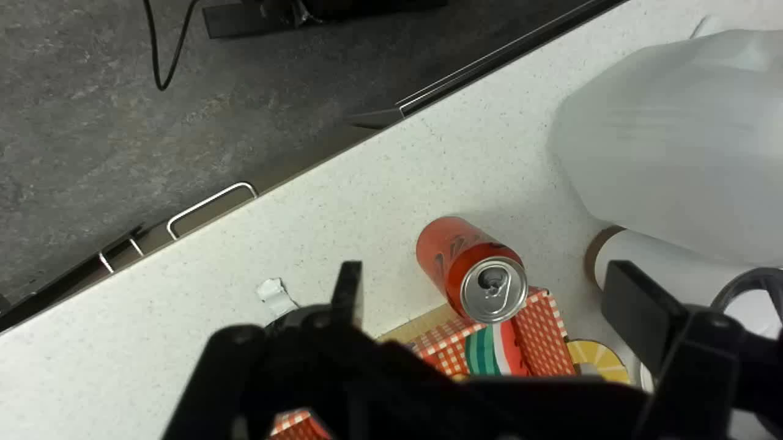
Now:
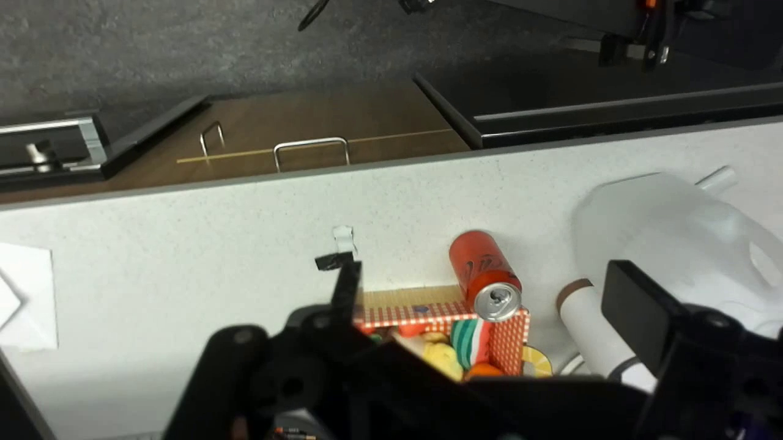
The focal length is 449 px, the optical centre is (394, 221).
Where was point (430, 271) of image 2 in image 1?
[406, 296]
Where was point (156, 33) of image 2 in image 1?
[76, 185]
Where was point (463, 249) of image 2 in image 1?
[428, 245]
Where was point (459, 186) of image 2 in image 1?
[391, 170]
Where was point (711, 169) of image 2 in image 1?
[691, 28]
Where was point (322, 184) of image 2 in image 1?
[216, 236]
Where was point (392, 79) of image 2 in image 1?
[329, 135]
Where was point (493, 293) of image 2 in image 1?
[482, 280]
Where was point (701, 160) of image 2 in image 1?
[672, 22]
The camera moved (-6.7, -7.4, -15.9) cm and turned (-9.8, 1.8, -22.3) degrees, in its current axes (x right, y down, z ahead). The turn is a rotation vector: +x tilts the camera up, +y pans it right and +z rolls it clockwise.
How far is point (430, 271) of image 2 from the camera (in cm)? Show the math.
Same point in image 1: (406, 296)
Lens distortion: small
Without the rotation = (406, 296) rotated by (9.8, -1.8, 22.3) degrees = (378, 217)
Shift in y = 217 - 271 = -54 px
Pixels from centre = 217 - 221 = -4 px
Depth = (focal length * move down - pixels from centre * move ahead) / shift = (449 * (-7.4) - (-4) * (-15.9)) / (-54) = (-3322.6 - 63.6) / (-54) = -3386.2 / (-54) = 62.7 cm
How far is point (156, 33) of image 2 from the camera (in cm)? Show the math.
Same point in image 1: (76, 185)
Lens distortion: small
Without the rotation = (76, 185) rotated by (9.8, -1.8, 22.3) degrees = (93, -26)
Shift in x = 93 - 156 = -63 px
Pixels from centre = 93 - 394 = -301 px
Depth = (focal length * move right - pixels from centre * move ahead) / shift = (449 * (-6.7) - (-301) * (-15.9)) / (-63) = (-3008.3 - 4785.9) / (-63) = -7794.2 / (-63) = 123.7 cm
